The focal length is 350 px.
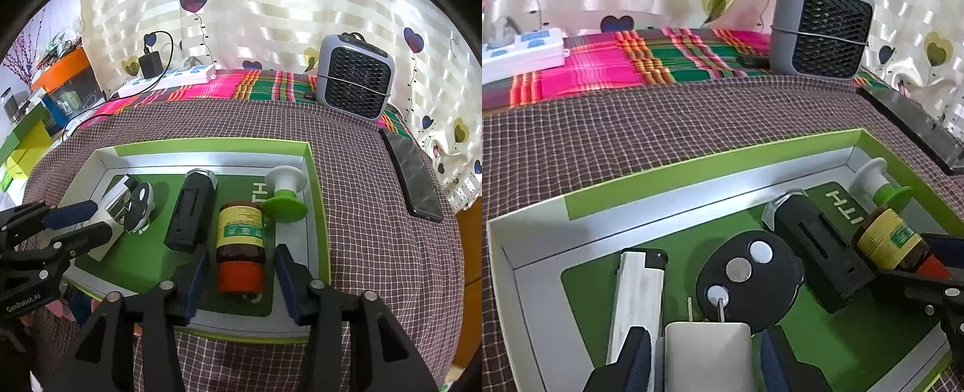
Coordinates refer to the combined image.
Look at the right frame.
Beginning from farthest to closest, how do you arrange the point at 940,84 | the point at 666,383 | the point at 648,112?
the point at 940,84 → the point at 648,112 → the point at 666,383

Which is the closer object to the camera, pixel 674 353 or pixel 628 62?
pixel 674 353

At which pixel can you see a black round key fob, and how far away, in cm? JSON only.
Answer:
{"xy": [750, 280], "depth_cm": 14.0}

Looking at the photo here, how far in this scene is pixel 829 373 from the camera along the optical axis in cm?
13.5

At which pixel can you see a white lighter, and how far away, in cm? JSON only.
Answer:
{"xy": [636, 297], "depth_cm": 13.6}

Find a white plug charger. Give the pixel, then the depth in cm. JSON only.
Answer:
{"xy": [709, 383], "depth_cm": 10.5}

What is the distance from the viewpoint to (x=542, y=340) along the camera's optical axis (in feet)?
0.404

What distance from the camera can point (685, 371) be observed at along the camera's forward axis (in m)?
0.107

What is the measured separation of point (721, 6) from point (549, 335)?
1.561 ft

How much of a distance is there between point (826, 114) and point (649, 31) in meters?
0.267

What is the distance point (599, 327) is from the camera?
134 mm

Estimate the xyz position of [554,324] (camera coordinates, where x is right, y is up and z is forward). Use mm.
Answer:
(-72, -53, 130)

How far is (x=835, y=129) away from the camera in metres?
0.307

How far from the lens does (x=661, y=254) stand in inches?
6.14

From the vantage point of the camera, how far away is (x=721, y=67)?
371 millimetres

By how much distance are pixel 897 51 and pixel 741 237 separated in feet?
2.184

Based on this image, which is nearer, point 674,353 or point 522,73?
point 674,353

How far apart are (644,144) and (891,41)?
589 millimetres

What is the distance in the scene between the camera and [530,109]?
0.772ft

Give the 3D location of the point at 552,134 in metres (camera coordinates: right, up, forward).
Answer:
(-0.121, 0.048, 0.230)
